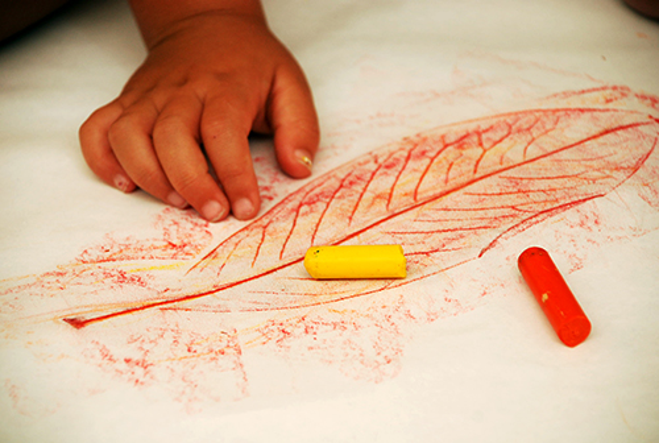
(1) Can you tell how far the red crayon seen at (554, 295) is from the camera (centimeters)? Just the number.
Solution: 21.6
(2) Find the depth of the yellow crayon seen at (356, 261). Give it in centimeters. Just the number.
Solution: 23.0
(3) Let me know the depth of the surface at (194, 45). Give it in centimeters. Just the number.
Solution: 29.6
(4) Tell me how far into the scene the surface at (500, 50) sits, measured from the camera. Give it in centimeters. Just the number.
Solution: 33.8
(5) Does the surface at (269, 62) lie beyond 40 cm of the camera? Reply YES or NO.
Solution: NO
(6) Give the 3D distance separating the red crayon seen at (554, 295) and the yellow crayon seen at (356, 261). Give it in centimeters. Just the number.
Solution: 6.2
